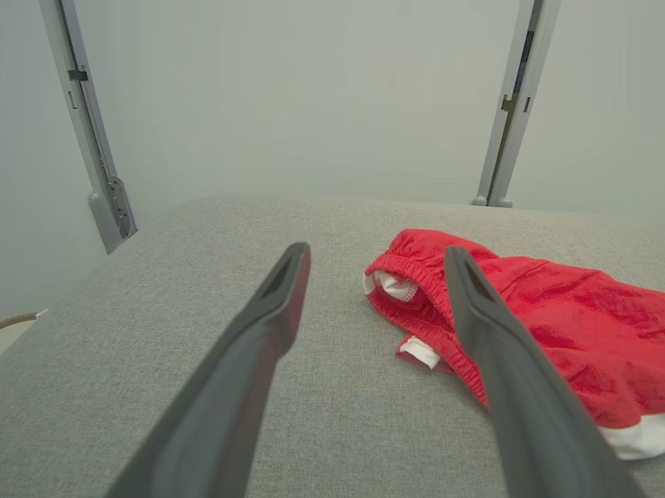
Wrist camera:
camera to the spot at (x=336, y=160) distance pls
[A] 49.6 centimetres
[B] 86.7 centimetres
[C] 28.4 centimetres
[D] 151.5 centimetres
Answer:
[B] 86.7 centimetres
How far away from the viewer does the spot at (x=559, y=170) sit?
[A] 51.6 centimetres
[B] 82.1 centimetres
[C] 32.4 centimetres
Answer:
[B] 82.1 centimetres
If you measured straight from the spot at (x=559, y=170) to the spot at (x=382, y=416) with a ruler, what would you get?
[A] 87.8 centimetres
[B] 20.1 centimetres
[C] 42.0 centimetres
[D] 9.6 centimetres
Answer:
[A] 87.8 centimetres
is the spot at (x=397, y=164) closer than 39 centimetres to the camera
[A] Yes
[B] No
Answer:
[B] No
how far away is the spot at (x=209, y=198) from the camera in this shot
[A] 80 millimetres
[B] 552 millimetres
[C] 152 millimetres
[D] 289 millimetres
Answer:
[B] 552 millimetres
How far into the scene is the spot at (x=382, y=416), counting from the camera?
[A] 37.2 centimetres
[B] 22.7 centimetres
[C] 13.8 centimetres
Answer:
[B] 22.7 centimetres
